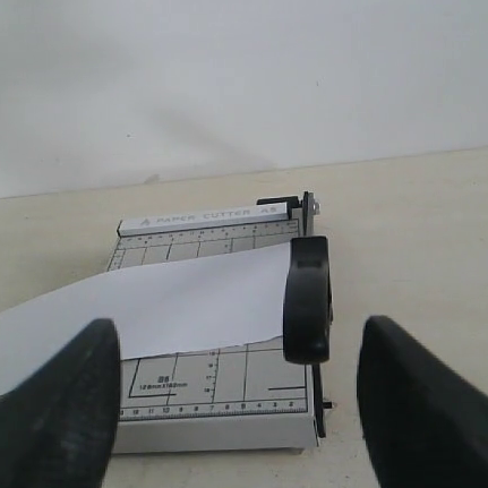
Measured left/right from the fingertips, the paper at 216,301 sits 0.016 meters to the left.
The gripper's remaining advance to be level with the paper at 216,301 is 0.280 meters.
